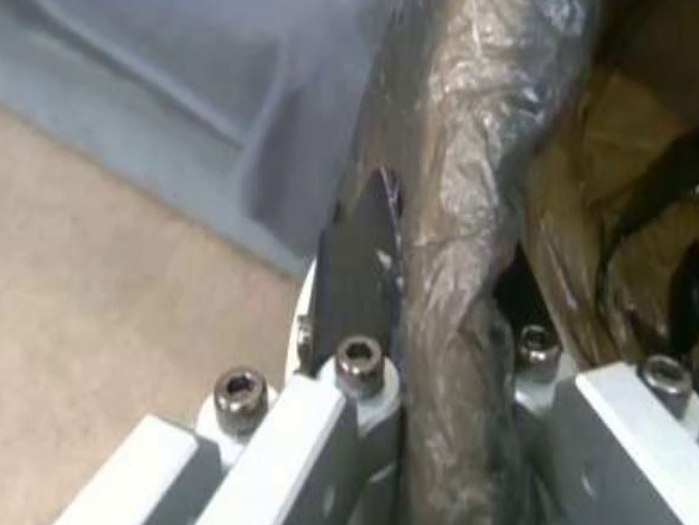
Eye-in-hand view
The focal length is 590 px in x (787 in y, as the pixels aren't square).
I wonder if pixel 83,166 is further away from the camera than pixel 293,459.
1: No
2: Yes

2

Guess how far pixel 121,142 is from the lens.
1: 683 mm
2: 409 mm

1

How far away does pixel 167,309 sit from the point where this was shot?
1: 643 mm
2: 1361 mm

1

What's the depth to pixel 38,199?
1: 733 mm
2: 1581 mm

1

Pixel 50,372 is how far from the camera?
1: 310 mm
2: 603 mm

2

Please verify whether the lens is less than 1000 mm from pixel 218,234.
1: No
2: Yes

2

Taking depth into account, what's the distance between pixel 38,199 and pixel 218,234?
1: 131 mm
2: 243 mm

2

how far is pixel 293,459 from pixel 50,372 in real life
1: 601 mm
2: 292 mm
3: 142 mm

1

